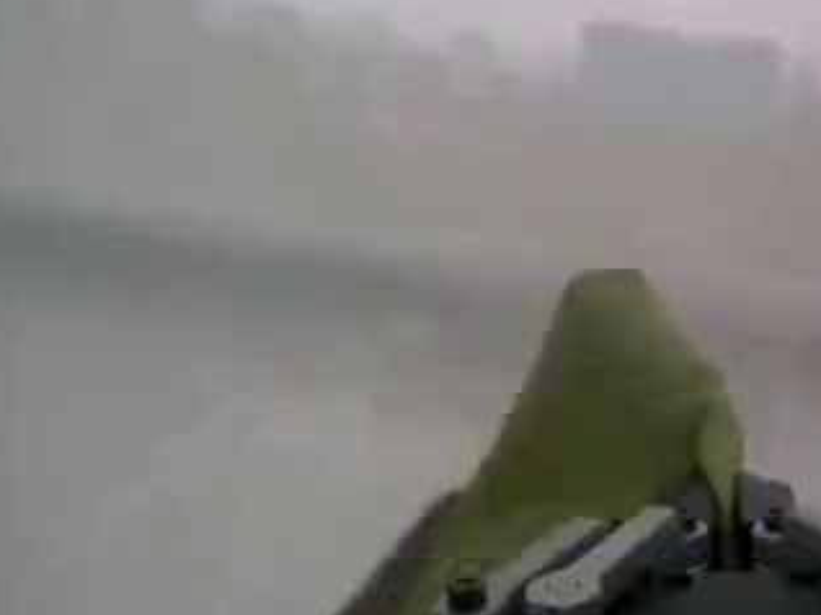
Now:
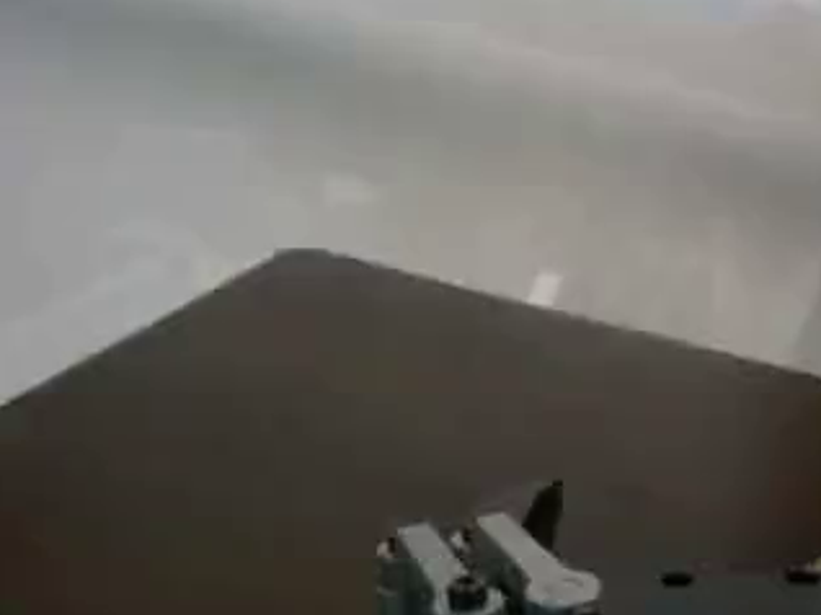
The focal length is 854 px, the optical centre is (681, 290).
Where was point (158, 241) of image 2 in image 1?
[256, 425]
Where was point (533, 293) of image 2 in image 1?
hidden
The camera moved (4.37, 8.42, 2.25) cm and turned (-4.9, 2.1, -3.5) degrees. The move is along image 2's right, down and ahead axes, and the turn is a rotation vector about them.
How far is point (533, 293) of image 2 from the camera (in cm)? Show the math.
In image 1: hidden, so can't triangulate
Depth: about 81.1 cm
